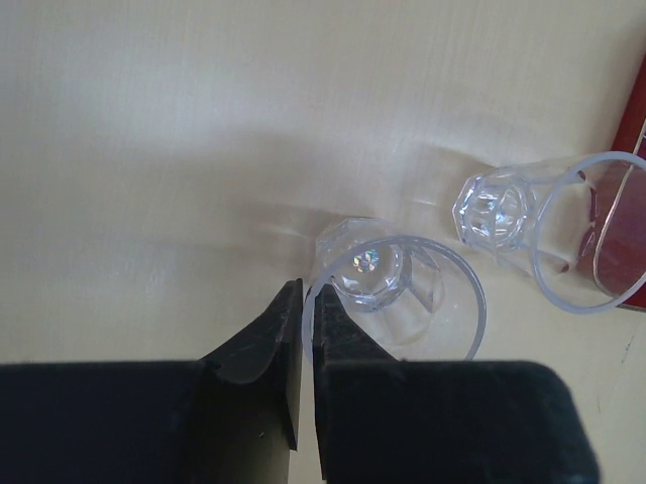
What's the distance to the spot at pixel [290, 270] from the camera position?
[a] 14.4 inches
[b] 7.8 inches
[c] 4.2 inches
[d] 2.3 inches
b
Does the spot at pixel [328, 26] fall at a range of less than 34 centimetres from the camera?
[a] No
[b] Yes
b
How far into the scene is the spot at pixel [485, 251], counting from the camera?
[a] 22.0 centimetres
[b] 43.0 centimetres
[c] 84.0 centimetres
a
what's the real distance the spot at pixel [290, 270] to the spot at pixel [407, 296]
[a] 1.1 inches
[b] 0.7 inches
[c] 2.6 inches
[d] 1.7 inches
c
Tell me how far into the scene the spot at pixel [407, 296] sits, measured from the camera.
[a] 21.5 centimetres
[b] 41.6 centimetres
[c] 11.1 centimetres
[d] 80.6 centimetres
a
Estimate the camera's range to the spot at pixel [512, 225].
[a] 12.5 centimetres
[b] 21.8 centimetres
b
